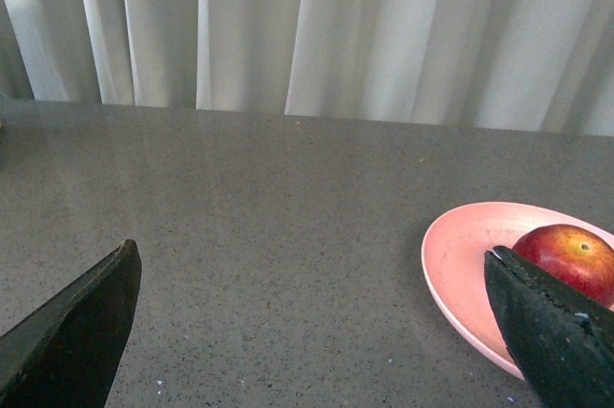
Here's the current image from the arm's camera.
The Euclidean distance from the gripper fingertips to the apple is 13.4 inches.
